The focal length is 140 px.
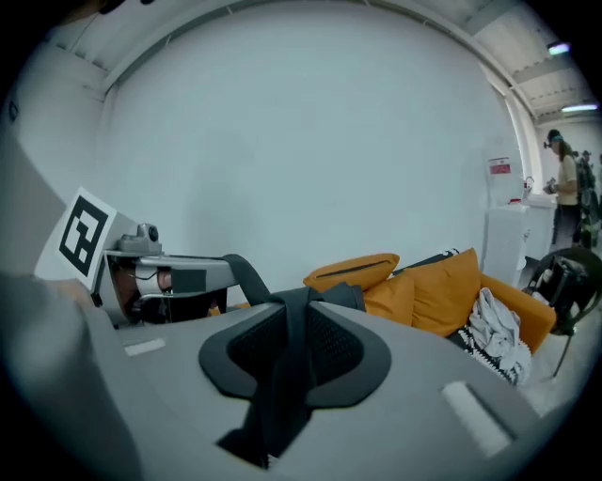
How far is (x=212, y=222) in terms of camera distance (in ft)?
1.934

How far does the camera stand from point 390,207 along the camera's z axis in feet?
1.877

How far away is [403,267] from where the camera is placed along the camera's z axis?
24.49 inches

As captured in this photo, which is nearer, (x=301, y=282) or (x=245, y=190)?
(x=245, y=190)

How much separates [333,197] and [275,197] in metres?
0.241

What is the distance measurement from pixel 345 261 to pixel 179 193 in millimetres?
839

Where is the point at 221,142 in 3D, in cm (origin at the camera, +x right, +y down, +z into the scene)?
(-35.3, -42.7, 51.8)

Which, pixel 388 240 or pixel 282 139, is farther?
pixel 388 240

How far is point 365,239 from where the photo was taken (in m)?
0.599

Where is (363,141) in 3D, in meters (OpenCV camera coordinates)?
(0.274, -0.418, 0.519)

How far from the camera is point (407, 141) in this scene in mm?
508

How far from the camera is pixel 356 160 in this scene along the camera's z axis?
0.536 metres

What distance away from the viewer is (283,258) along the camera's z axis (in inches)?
24.34

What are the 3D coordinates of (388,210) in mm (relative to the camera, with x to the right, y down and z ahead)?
(399, -120, 576)

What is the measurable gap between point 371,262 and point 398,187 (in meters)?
0.376

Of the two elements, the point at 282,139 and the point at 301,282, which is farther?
the point at 301,282

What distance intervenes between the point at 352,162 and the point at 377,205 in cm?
21.7

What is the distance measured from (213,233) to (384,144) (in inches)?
34.60

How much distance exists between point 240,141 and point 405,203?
0.797 m

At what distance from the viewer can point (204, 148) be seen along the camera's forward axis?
52.2 centimetres

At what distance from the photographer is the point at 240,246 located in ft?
2.001
